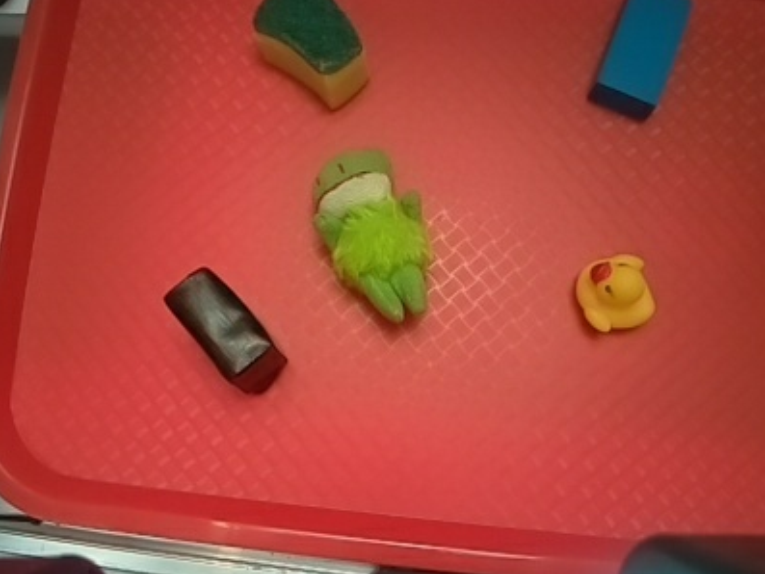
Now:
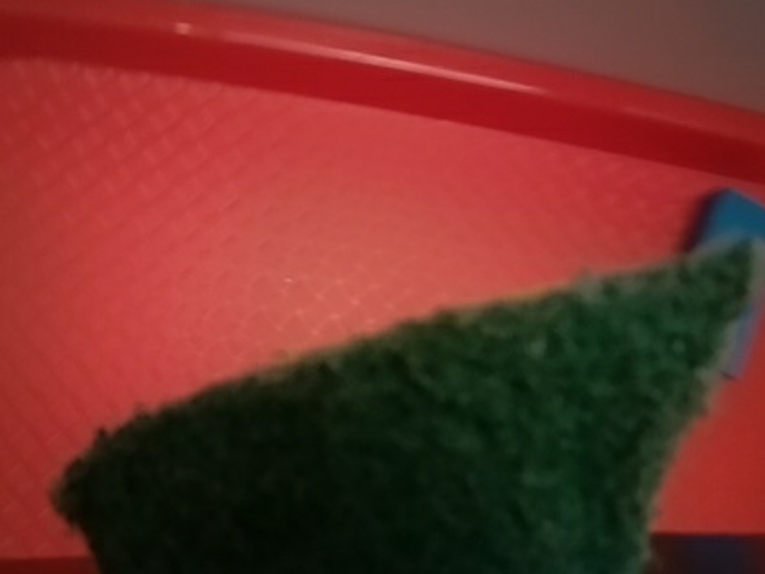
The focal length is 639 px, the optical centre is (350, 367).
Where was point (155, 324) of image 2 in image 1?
[235, 101]
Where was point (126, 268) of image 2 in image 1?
[217, 67]
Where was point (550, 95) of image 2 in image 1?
out of view
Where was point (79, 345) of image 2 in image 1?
[186, 116]
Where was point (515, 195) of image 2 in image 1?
[485, 5]
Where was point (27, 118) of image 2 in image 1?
out of view
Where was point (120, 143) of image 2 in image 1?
out of view
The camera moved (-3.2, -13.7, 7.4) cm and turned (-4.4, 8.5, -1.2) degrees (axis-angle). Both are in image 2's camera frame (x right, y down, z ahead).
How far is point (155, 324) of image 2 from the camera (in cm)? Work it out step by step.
Same point in image 1: (235, 101)
Lens distortion: small
Without the rotation = (235, 101) rotated by (4.4, -8.5, 1.2) degrees = (134, 26)
Parallax in y = 26 - 324 = -298 px
Pixels from centre = 26 - 367 = -341 px
Depth = (focal length * move down - pixels from centre * move ahead) / parallax = (639 * (-13.7) - (-341) * 7.4) / (-298) = (-8754.3 - (-2523.4)) / (-298) = -6230.9 / (-298) = 20.9 cm
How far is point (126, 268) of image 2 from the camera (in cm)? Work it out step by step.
Same point in image 1: (217, 67)
Lens distortion: small
Without the rotation = (217, 67) rotated by (4.4, -8.5, 1.2) degrees = (114, -14)
Parallax in y = -14 - 268 = -282 px
Pixels from centre = -14 - 367 = -381 px
Depth = (focal length * move down - pixels from centre * move ahead) / parallax = (639 * (-13.7) - (-381) * 7.4) / (-282) = (-8754.3 - (-2819.4)) / (-282) = -5934.9 / (-282) = 21.0 cm
